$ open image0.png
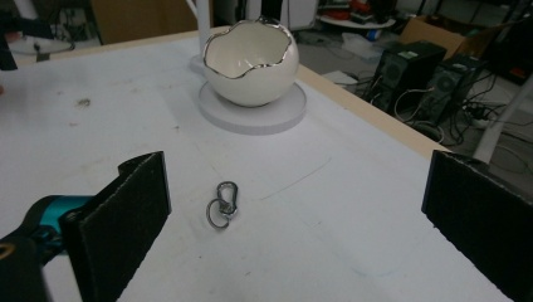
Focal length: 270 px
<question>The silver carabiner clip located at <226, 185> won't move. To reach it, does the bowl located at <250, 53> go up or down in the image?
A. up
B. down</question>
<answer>B</answer>
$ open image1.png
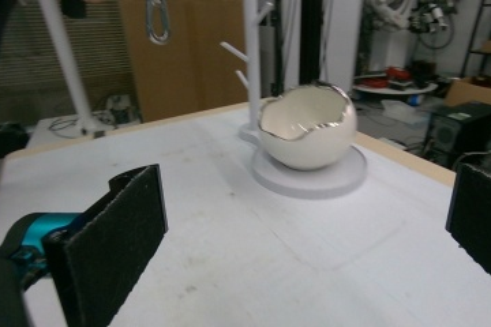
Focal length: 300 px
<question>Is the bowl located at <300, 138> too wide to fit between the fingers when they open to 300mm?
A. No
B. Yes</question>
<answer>A</answer>
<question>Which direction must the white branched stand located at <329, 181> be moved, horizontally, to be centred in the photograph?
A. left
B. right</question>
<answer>A</answer>
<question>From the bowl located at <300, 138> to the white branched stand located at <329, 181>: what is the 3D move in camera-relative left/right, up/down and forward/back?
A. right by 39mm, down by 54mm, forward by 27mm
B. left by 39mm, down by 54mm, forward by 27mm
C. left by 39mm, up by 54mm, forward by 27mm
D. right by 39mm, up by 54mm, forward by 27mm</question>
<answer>A</answer>
